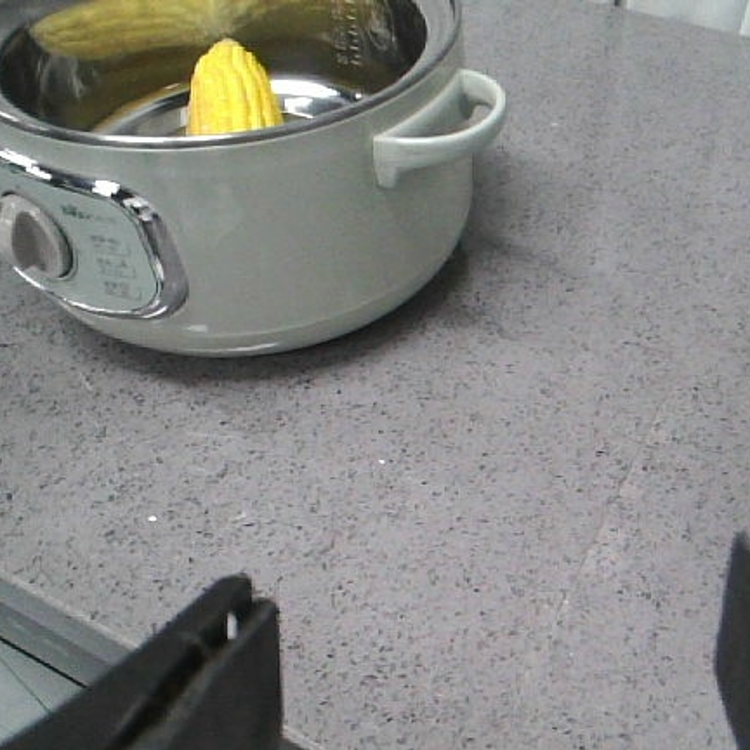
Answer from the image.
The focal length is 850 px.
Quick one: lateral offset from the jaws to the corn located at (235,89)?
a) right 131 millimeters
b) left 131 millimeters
b)
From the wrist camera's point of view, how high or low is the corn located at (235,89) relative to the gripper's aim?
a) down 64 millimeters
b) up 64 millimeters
b)
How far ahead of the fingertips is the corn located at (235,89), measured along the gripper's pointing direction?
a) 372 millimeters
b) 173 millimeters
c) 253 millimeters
a)
